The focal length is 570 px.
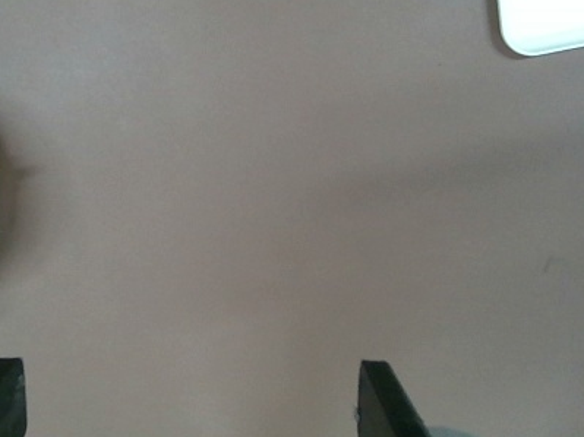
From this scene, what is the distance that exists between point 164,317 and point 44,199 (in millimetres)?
192

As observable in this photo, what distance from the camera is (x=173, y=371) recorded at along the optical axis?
67.1 cm

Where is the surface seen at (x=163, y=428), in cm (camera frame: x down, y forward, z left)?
(25.4, 68.9, 15.7)

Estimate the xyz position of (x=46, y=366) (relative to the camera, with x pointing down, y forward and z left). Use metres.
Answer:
(0.176, 0.657, 0.292)

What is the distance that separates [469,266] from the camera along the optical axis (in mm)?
665

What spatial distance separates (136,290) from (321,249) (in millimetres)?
215

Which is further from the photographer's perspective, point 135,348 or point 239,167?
point 135,348

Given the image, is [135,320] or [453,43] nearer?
[453,43]

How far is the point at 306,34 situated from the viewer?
586mm

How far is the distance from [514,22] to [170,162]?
0.388m

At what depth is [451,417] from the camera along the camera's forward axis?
2.338 ft

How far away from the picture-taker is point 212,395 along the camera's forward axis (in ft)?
2.240

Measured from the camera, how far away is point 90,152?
598mm

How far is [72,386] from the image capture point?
667mm

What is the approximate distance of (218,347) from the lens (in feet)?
2.189

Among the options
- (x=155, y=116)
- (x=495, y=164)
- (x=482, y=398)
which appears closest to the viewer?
(x=155, y=116)

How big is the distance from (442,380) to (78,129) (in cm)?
50.7

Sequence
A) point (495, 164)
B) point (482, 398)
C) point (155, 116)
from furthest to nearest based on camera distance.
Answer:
point (482, 398)
point (495, 164)
point (155, 116)

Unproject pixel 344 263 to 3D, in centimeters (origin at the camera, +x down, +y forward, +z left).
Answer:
(5.0, 65.3, -5.7)

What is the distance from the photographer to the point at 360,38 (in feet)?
1.941

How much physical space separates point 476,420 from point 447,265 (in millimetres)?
199

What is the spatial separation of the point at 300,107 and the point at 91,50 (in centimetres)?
23.1

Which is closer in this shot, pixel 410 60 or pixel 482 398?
pixel 410 60
